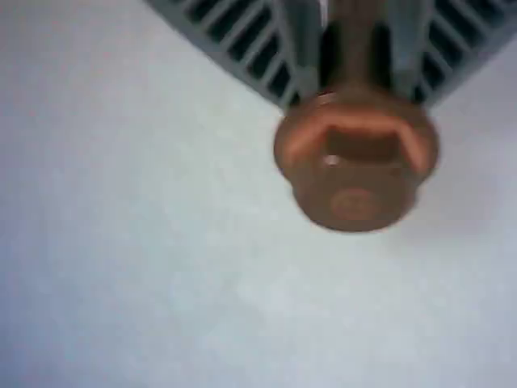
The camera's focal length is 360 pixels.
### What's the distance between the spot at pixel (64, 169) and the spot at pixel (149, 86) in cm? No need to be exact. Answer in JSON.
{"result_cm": 5}

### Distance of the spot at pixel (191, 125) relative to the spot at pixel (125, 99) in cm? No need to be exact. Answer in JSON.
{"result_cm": 3}

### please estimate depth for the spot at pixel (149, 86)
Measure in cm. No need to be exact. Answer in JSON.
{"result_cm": 14}

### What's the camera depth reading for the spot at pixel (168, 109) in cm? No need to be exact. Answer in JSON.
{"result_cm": 14}

